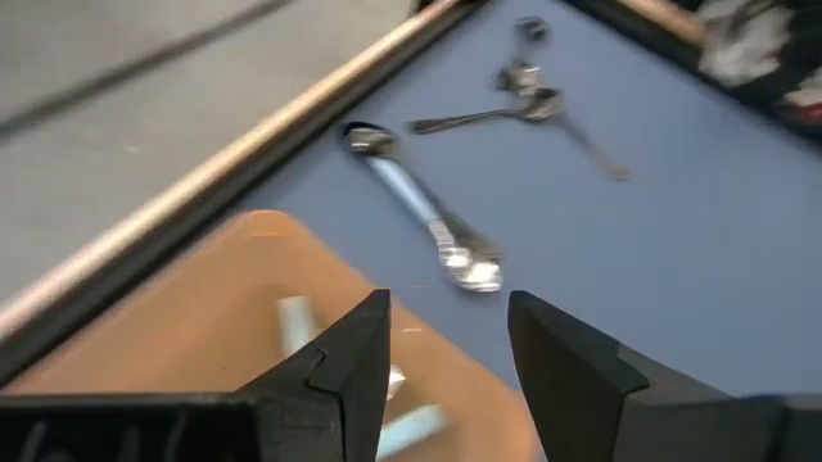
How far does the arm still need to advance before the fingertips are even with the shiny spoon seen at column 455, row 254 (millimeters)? about 192 millimeters
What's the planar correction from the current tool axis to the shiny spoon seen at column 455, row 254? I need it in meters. 0.020 meters to the right, 0.065 meters down
